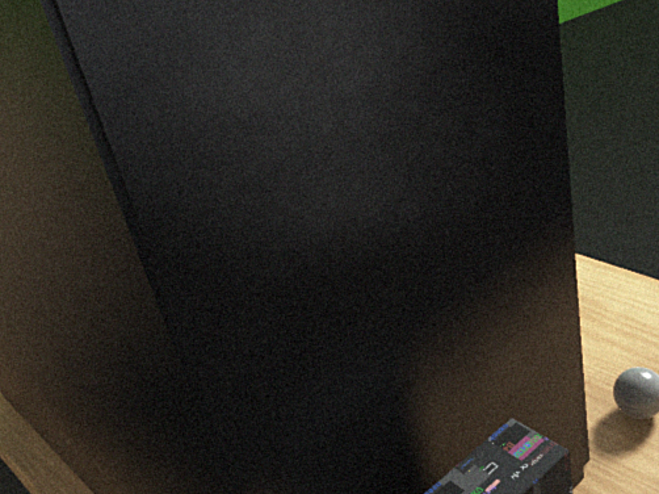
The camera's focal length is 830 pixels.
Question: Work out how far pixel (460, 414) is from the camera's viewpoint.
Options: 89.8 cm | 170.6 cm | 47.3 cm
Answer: 47.3 cm

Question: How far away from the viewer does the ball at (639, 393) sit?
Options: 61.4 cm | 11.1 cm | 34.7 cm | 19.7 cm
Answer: 61.4 cm

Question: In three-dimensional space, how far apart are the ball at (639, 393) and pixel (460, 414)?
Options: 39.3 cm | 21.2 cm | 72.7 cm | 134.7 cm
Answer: 21.2 cm

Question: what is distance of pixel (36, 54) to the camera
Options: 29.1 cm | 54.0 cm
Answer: 29.1 cm

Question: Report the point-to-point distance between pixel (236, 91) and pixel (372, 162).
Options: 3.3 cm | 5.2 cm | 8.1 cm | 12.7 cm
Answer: 8.1 cm

